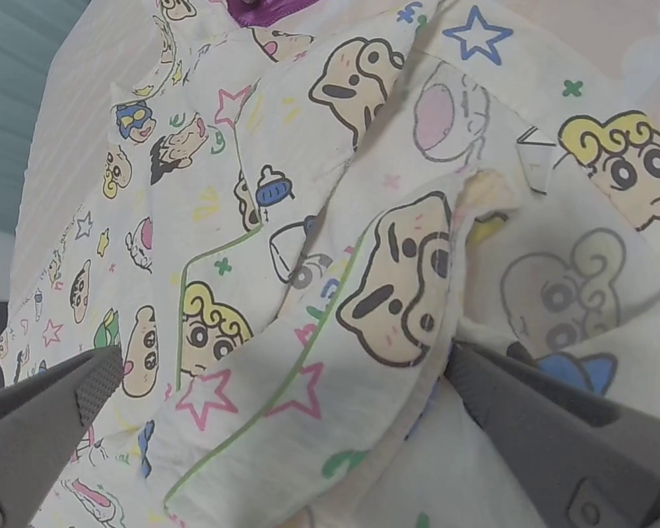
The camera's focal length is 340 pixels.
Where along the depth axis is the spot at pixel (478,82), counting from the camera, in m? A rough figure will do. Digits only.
0.12
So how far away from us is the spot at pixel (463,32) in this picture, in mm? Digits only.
112
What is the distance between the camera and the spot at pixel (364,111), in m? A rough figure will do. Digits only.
0.12
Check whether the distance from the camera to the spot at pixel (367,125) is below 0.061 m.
No
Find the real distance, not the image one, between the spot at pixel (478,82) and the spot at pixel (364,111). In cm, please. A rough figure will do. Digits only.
5
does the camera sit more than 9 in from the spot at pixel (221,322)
No
